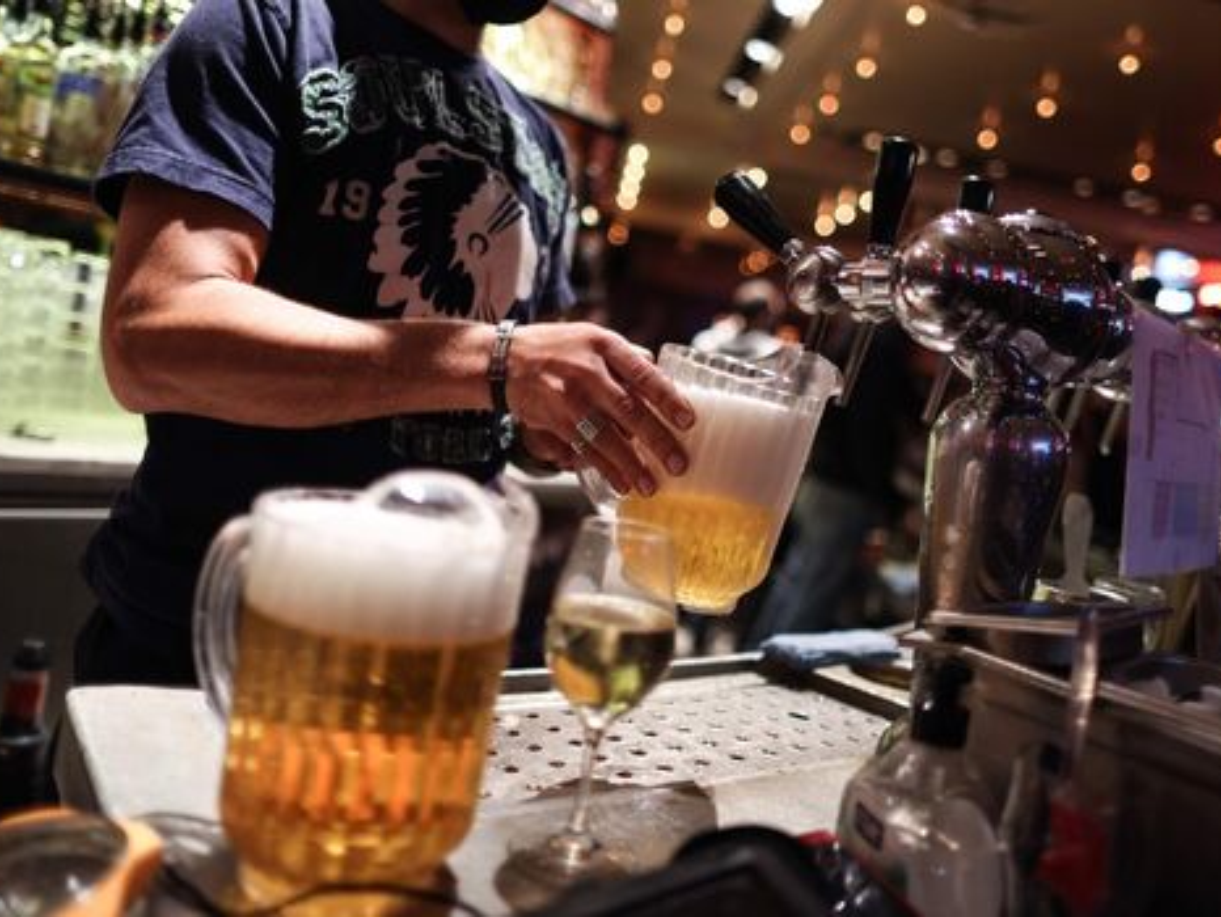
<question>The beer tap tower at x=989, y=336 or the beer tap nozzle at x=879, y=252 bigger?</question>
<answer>the beer tap tower</answer>
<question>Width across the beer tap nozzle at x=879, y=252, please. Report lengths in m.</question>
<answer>roughly 0.04m</answer>
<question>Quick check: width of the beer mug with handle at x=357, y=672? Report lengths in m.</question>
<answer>roughly 0.18m</answer>
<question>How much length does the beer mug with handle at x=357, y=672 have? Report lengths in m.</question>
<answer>roughly 0.26m</answer>
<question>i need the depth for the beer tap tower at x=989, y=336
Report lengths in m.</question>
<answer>roughly 1.37m</answer>
